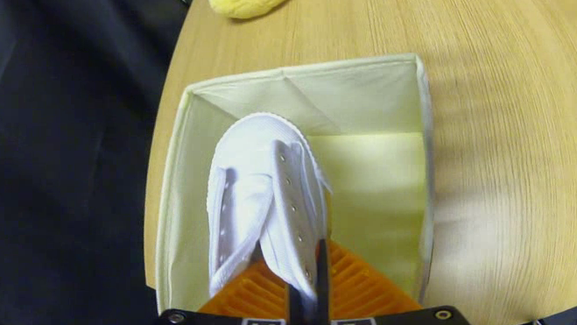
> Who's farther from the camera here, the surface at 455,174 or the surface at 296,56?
the surface at 296,56
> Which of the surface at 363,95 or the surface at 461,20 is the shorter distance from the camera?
the surface at 363,95
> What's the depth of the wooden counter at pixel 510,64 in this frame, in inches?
9.8 inches
